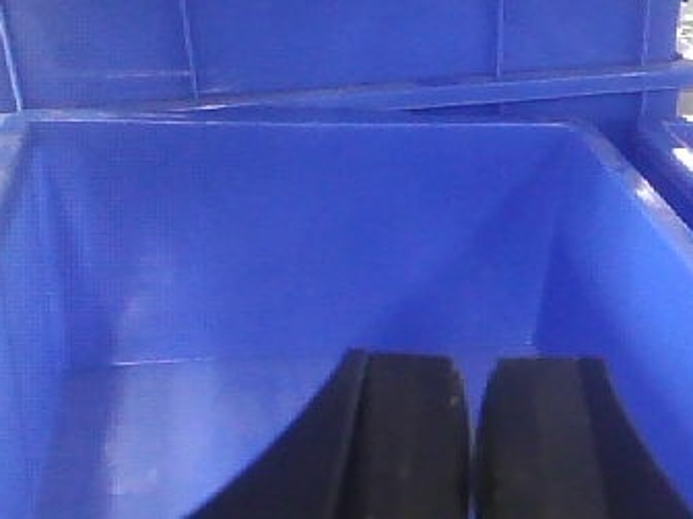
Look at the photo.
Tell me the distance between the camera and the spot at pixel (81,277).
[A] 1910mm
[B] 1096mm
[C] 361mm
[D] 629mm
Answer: [D] 629mm
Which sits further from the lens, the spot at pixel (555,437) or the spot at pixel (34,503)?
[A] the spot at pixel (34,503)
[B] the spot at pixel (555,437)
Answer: [A] the spot at pixel (34,503)
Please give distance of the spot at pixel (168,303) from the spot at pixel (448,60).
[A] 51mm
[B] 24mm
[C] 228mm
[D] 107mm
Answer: [C] 228mm
